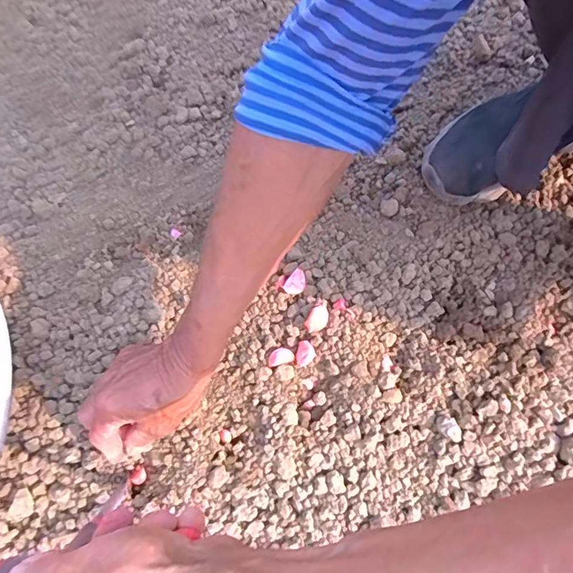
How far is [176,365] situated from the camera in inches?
15.40

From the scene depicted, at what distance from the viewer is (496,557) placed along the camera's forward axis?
15.4 centimetres

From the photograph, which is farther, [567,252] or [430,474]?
[567,252]

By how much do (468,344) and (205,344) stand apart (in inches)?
11.38

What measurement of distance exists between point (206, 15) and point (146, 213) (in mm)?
311

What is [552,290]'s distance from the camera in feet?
1.726

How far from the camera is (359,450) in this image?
472mm

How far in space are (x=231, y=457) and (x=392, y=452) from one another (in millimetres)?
165

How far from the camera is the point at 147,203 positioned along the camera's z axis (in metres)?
0.559

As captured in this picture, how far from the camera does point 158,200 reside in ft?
1.833

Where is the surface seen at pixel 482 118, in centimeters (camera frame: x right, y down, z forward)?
(22.7, -19.4, 52.2)

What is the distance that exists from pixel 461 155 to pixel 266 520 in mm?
441

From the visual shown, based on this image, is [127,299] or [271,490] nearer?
[271,490]

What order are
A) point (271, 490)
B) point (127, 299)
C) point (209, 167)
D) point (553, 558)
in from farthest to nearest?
point (209, 167)
point (127, 299)
point (271, 490)
point (553, 558)

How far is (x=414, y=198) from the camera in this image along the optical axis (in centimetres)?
55.4

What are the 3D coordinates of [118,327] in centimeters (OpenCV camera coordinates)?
(-18.2, 4.5, 50.3)

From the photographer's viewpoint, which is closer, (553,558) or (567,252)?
(553,558)

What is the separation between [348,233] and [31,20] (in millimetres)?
518

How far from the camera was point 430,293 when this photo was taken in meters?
0.518

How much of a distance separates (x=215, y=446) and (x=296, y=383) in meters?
0.106

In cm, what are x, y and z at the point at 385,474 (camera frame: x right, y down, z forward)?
(10.1, 19.1, 46.7)

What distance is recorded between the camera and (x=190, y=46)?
2.069 feet

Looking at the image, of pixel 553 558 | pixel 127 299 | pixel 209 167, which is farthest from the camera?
pixel 209 167
